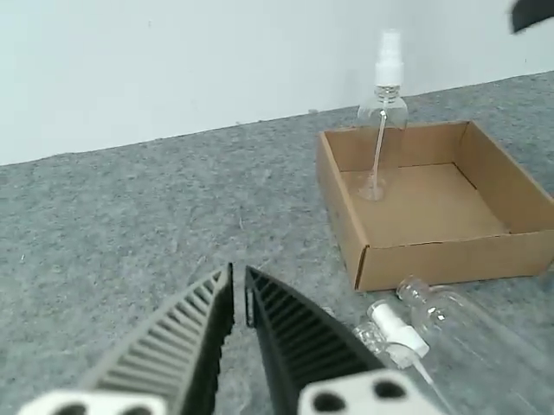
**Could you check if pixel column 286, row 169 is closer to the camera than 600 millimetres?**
Yes

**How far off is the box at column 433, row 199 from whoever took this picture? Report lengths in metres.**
Roughly 0.40 metres from the viewpoint.

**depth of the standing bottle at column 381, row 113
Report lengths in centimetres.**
It's roughly 35 centimetres from the lens.

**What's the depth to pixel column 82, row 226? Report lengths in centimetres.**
38 centimetres, roughly.

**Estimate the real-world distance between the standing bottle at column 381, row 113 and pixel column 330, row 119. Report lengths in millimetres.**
189 millimetres or so.

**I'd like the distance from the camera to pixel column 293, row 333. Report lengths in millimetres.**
Around 97 millimetres.

